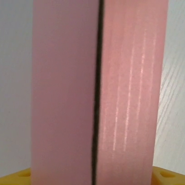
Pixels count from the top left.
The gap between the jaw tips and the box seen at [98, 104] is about 5.4cm.
